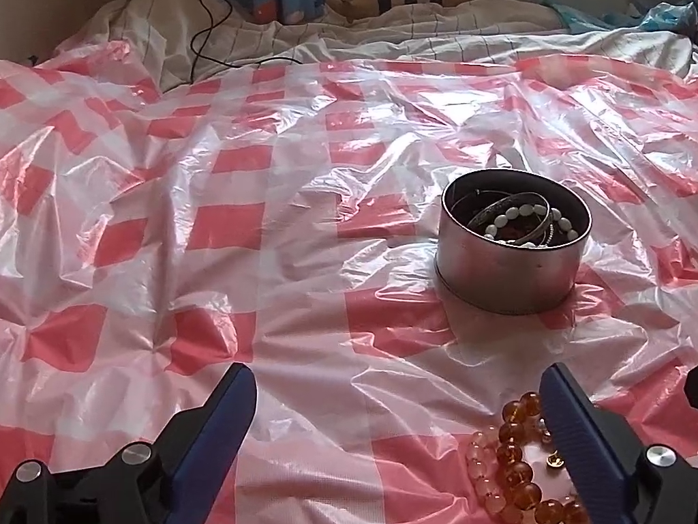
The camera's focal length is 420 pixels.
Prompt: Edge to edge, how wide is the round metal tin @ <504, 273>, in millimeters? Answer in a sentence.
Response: Measured across, the round metal tin @ <504, 273> comes to 89 millimeters.

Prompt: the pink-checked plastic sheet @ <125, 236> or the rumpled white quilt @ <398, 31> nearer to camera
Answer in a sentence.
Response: From the camera's viewpoint, the closer of the pink-checked plastic sheet @ <125, 236> and the rumpled white quilt @ <398, 31> is the pink-checked plastic sheet.

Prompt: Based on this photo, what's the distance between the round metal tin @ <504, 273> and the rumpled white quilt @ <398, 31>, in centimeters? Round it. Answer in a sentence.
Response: The estimated distance from the rumpled white quilt @ <398, 31> to the round metal tin @ <504, 273> is 78 centimeters.

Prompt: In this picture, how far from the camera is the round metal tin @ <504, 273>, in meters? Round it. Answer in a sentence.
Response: Seen from the camera, the round metal tin @ <504, 273> lies at a depth of 0.23 meters.

